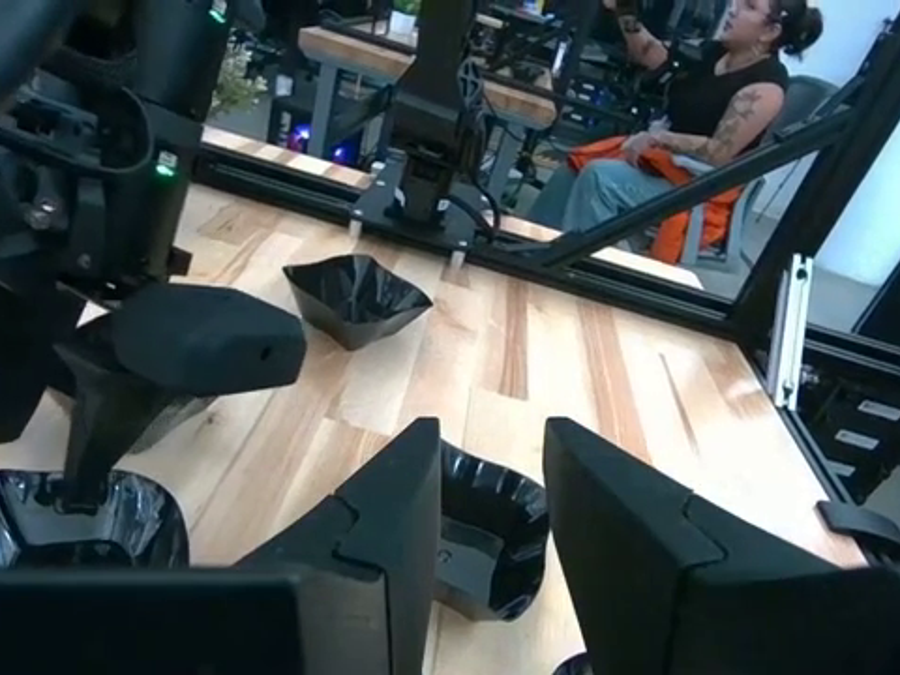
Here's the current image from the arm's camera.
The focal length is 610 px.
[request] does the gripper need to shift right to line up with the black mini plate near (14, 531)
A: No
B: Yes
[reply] A
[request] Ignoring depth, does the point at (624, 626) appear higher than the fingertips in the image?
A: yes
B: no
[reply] B
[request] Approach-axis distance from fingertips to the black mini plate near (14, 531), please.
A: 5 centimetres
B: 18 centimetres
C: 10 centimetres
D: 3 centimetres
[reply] C
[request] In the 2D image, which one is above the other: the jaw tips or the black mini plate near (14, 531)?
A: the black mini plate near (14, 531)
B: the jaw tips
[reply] B
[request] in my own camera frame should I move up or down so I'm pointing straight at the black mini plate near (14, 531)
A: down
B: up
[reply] A
